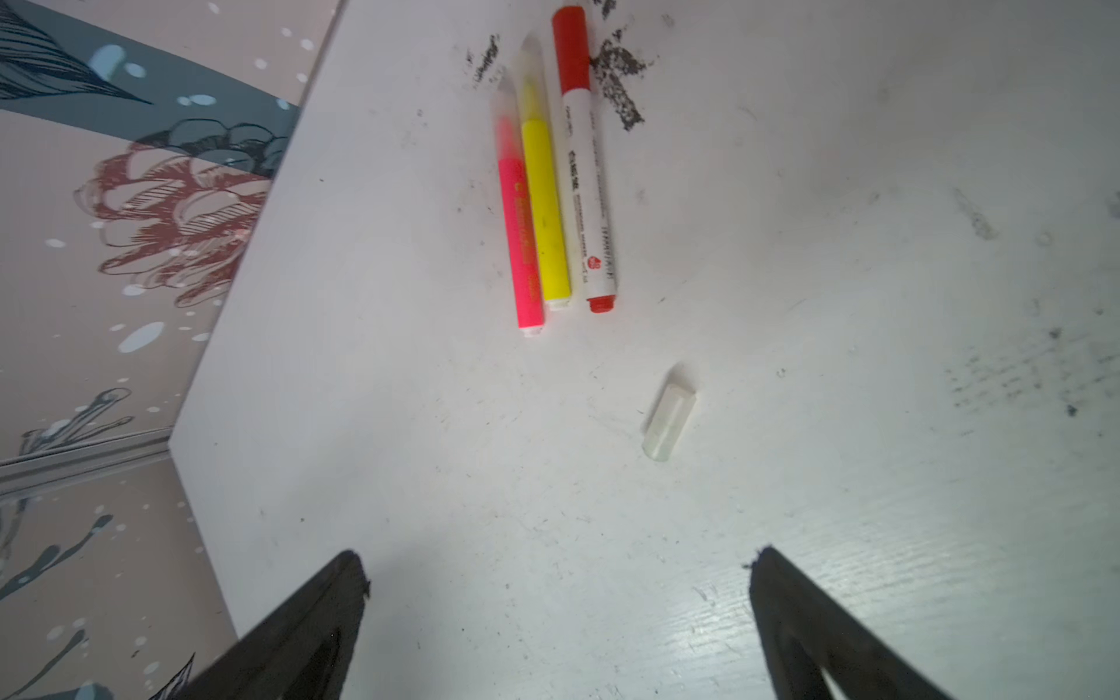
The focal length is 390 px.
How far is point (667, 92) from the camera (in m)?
0.193
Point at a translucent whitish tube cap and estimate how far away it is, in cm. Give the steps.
Pixel: (678, 399)
Edges: (651, 458), (683, 388)
Size in the image = sqrt((683 - 651)^2 + (458 - 388)^2) = 77 px
Physical size ≈ 3.7 cm
Depth = focal length * physical size / size in the image = 390 * 3.7 / 77 = 18.7 cm
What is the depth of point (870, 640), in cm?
6.7
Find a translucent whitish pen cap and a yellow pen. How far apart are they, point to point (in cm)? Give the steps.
Translucent whitish pen cap: pixel (503, 103), depth ≈ 24.0 cm
Yellow pen: pixel (531, 64), depth ≈ 22.7 cm
Gap in the image plane ≈ 2.2 cm
Depth gap = 24.0 - 22.7 = 1.3 cm
Straight-line distance = sqrt(gap in the image plane^2 + depth gap^2) = sqrt(2.2^2 + 1.3^2) = 2.6 cm
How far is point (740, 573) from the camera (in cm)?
20.1
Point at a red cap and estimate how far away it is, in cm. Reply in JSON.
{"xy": [569, 23], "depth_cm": 20.0}
